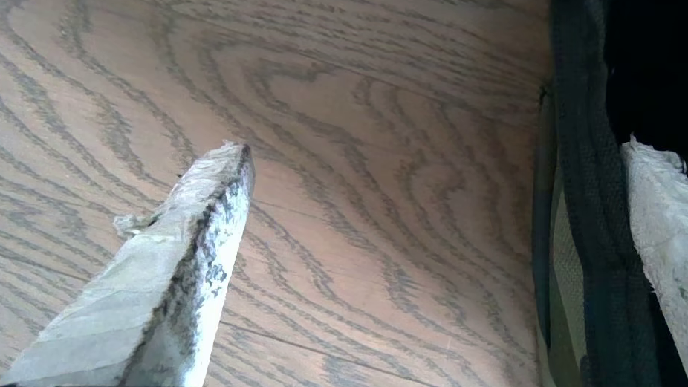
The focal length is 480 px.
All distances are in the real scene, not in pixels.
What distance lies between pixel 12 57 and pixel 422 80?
16.9cm

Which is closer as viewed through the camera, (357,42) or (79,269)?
(357,42)

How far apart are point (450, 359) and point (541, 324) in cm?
4.6

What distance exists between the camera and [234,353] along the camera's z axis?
0.236 m

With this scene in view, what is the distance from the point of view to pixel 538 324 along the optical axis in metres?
0.216

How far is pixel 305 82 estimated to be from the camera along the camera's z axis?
199 millimetres

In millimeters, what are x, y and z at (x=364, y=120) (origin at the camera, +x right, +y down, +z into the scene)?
(9, -30, 200)

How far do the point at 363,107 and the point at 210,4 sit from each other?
0.239 ft

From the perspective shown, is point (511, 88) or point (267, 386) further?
point (267, 386)

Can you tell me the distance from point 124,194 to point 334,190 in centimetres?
9.3

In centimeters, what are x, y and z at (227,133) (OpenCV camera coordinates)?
(-4.8, -2.5, 20.8)

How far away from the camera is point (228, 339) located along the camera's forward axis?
235 mm

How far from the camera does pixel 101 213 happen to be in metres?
0.224

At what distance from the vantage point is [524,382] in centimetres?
22.5

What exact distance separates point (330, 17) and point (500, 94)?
0.247 ft

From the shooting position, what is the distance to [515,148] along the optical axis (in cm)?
19.6

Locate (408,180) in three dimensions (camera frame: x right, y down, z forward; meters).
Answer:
(0.028, -0.006, 0.205)

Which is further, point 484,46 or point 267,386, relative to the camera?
point 267,386

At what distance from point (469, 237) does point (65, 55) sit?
0.186 m

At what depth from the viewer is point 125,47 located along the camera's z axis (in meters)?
0.204

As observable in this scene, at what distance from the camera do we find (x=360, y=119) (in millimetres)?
200
